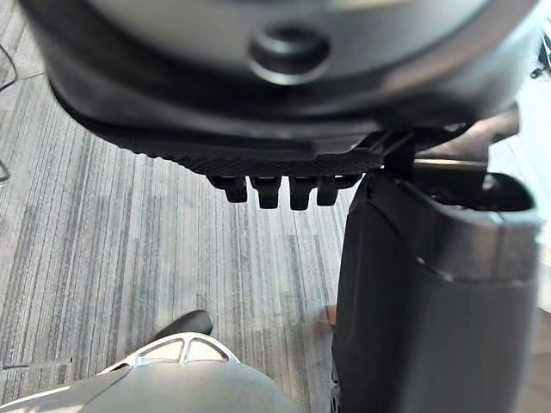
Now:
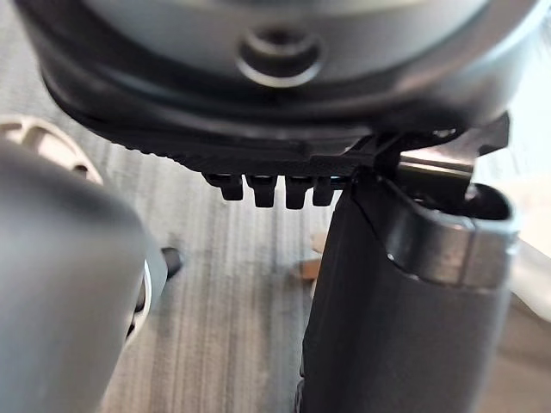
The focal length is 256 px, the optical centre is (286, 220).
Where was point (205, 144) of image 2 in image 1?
on the gripper
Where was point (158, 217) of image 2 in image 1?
[184, 280]
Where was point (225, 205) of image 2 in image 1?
[246, 257]
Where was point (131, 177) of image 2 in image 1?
[155, 244]
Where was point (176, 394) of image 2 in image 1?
out of view
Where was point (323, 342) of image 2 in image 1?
on the gripper
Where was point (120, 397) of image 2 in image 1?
out of view
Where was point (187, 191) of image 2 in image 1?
[209, 250]
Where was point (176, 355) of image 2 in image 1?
out of view
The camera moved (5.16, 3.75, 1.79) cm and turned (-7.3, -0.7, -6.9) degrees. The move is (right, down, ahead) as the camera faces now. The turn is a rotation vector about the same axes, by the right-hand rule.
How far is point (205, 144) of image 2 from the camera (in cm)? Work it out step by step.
In image 1: it moves with the camera, so can't triangulate
Depth by eye ≈ 6.1 cm
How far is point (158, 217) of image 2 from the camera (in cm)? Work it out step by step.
In image 1: (184, 280)
Lens distortion: small
Corrected for the turn = (184, 280) rotated by (7.3, 0.7, 6.9) degrees = (185, 234)
Parallax in x = 185 - 158 = 27 px
Pixels from centre = 185 - 286 = -101 px
Depth = (focal length · move right - pixels from centre · move ahead) / parallax = (256 · 5.16 - (-101) · 1.79) / 27 = (1320.96 - (-180.79)) / 27 = 1501.75 / 27 = 55.6 cm
